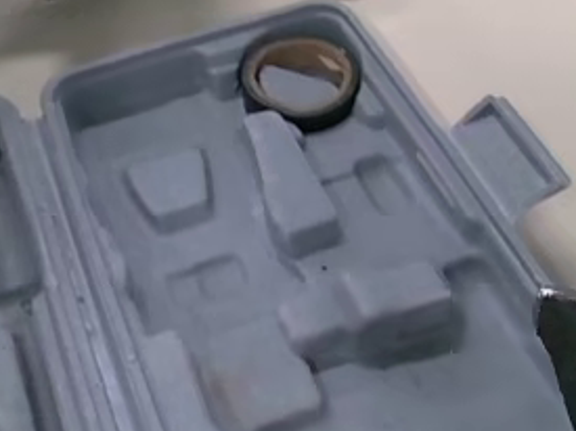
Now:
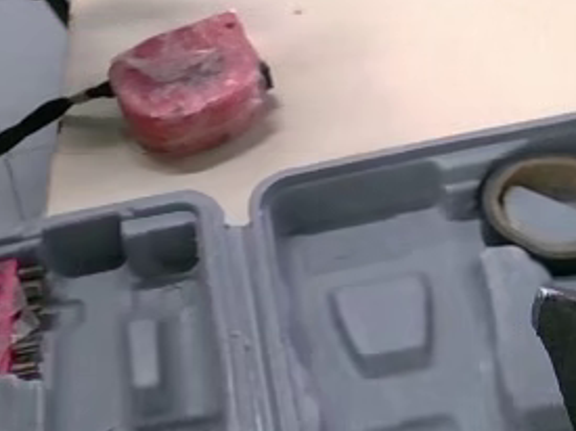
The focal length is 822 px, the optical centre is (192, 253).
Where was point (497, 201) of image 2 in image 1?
[254, 79]
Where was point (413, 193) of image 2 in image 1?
[184, 80]
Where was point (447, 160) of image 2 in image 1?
[208, 48]
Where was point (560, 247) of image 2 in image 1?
[306, 108]
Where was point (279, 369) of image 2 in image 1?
[85, 232]
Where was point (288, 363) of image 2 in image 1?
[91, 226]
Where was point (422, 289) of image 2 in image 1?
[199, 158]
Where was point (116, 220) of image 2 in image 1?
out of view
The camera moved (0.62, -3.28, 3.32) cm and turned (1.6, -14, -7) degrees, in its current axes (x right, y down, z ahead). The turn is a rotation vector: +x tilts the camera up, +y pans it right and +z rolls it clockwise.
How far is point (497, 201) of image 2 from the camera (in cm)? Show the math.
Match in image 1: (254, 79)
Lens distortion: small
Corrected for the turn = (254, 79) rotated by (-1.6, 14, 7) degrees = (484, 116)
Disparity in y = 116 - 201 = -85 px
Pixels from centre = 116 - 253 = -137 px
Depth = (focal length * move down - pixels from centre * move ahead) / disparity = (822 * (-3.28) - (-137) * 3.32) / (-85) = (-2696.16 - (-454.84)) / (-85) = -2241.32 / (-85) = 26.4 cm
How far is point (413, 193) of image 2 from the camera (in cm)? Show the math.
Match in image 1: (184, 80)
Lens distortion: small
Corrected for the turn = (184, 80) rotated by (-1.6, 14, 7) degrees = (408, 112)
Disparity in y = 112 - 193 = -81 px
Pixels from centre = 112 - 253 = -141 px
Depth = (focal length * move down - pixels from centre * move ahead) / disparity = (822 * (-3.28) - (-141) * 3.32) / (-81) = (-2696.16 - (-468.12)) / (-81) = -2228.04 / (-81) = 27.5 cm
